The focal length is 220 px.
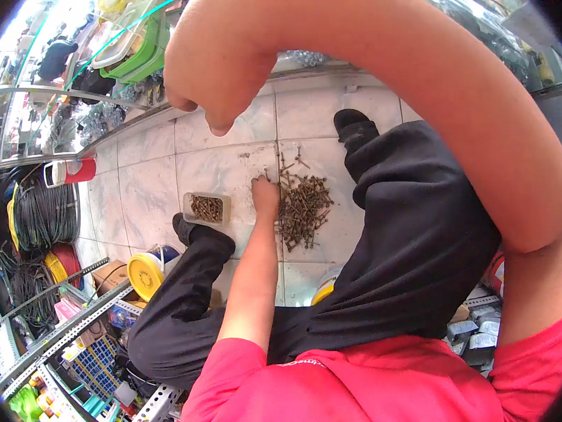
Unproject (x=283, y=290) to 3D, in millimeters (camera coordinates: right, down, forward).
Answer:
(8, 286, 745)

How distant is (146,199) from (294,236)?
659mm

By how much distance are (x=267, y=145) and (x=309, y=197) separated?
21.1cm

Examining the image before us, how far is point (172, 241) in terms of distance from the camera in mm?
807

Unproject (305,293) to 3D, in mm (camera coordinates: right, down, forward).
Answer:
(89, 293, 730)

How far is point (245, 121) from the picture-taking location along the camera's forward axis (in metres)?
0.660

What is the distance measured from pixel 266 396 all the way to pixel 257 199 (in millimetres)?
485

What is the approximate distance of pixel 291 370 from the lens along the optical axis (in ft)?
0.693

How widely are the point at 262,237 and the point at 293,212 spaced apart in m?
0.218

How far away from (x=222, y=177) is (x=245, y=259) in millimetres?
387

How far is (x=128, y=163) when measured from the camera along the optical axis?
803mm

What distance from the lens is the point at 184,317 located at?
38.1 centimetres

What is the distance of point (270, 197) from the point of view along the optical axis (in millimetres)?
568

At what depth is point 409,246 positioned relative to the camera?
18.1 centimetres

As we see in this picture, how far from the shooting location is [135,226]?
86.0 cm

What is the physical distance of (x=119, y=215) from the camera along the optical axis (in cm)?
87.8

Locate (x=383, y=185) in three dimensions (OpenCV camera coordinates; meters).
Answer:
(0.114, -0.029, 0.219)

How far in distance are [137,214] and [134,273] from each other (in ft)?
0.975
